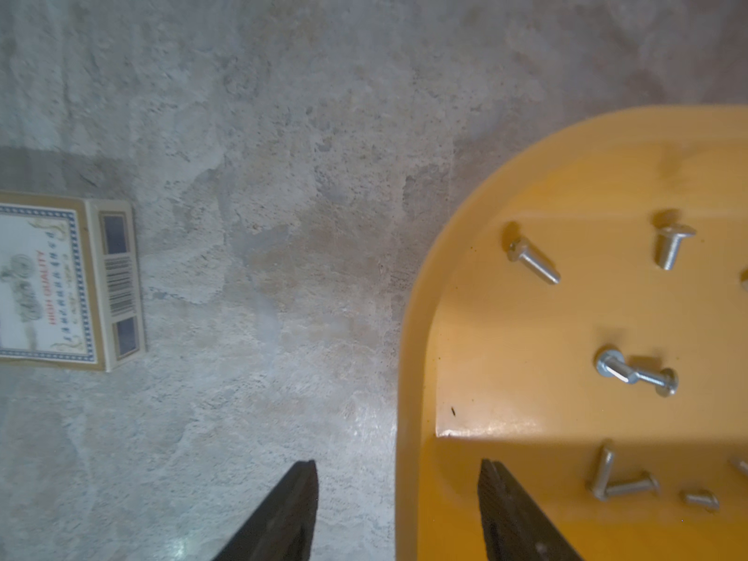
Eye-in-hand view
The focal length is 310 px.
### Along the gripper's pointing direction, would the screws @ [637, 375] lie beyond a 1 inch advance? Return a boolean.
True

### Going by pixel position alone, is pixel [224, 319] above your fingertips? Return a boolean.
True.

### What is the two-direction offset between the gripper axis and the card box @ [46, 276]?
Move the gripper 4.8 inches left and 1.7 inches up.

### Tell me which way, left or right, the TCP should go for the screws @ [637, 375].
Should be right.

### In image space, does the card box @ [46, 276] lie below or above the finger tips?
In the image, the card box @ [46, 276] is above the finger tips.

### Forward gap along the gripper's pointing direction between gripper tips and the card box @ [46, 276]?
Roughly 1.5 inches ahead of the tips.

